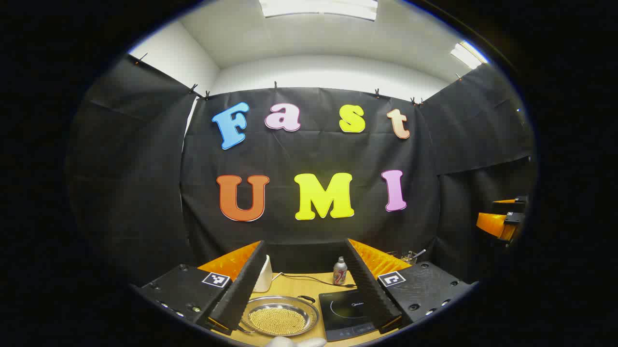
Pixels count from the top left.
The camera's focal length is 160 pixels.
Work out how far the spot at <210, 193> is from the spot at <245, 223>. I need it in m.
~0.299 m

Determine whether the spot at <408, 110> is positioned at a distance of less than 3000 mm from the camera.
yes

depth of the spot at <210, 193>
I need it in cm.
~80.0 cm

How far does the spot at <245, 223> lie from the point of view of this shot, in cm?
~79.8 cm

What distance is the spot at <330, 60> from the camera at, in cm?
~173.9 cm

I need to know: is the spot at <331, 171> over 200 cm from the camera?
no

